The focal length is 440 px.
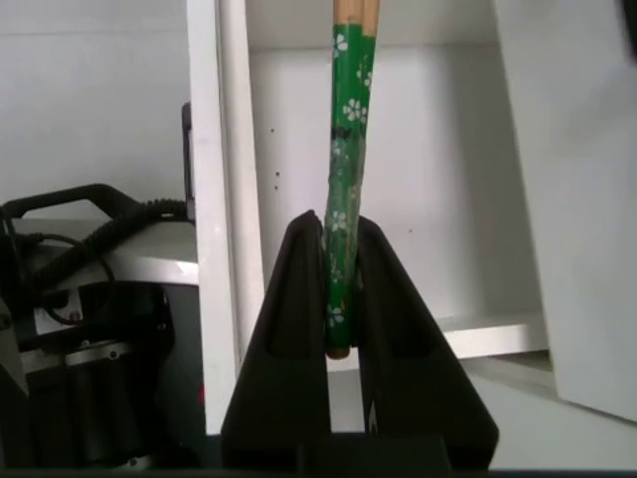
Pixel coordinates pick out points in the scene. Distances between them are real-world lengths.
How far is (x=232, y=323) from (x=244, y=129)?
0.133m

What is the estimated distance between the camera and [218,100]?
25.4 centimetres

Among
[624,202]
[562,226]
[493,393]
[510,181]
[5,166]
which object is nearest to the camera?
[624,202]

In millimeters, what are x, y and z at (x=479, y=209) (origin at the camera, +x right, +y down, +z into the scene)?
(158, -29, 431)

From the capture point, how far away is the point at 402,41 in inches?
17.43

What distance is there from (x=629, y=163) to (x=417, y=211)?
24.5 cm

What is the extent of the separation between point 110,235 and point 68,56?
518mm

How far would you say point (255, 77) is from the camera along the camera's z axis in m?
0.445

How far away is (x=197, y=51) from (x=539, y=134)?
203mm

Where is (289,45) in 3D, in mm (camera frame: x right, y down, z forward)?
(-29, -196, 437)

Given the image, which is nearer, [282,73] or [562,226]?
[562,226]

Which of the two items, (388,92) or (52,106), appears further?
(52,106)

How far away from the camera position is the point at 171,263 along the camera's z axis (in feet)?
1.764

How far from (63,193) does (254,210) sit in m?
0.412

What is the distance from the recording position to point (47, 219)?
540mm

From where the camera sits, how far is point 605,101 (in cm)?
19.5

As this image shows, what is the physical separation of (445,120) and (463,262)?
0.473 feet

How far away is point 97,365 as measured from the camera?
544 mm

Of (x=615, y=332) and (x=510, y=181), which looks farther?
(x=510, y=181)

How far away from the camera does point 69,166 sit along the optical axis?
2.567ft

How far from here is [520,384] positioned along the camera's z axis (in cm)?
28.3

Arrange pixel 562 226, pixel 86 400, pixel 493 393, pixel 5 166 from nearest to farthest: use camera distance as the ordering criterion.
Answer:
pixel 562 226
pixel 493 393
pixel 86 400
pixel 5 166

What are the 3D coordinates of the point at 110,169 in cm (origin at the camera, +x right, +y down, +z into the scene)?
(-38.4, -12.9, 78.5)
